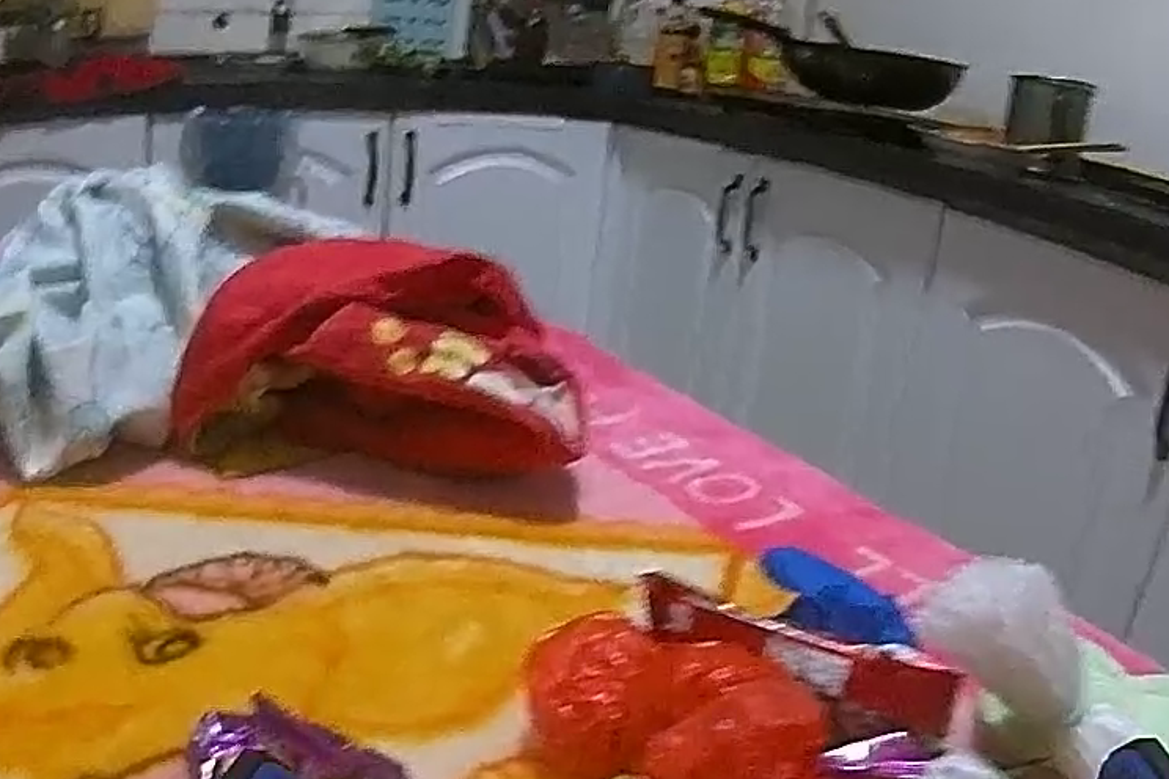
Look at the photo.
After turning this image 90 degrees to the right, is the purple foil wrapper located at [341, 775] in the top or bottom half?
A. top B. bottom
-> A
If the arm reached for the image centre instead of the purple foil wrapper, which way would it be off from the purple foil wrapper, right or left?
A. right B. left
-> A
